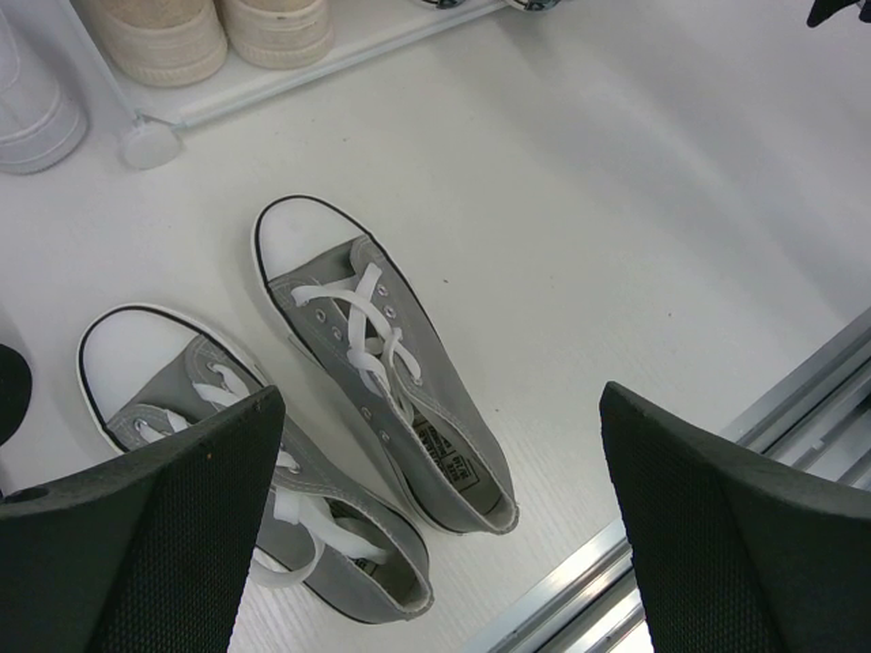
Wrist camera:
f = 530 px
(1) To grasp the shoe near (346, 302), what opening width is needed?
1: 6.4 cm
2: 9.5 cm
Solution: 1
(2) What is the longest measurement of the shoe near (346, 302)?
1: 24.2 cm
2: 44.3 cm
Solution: 1
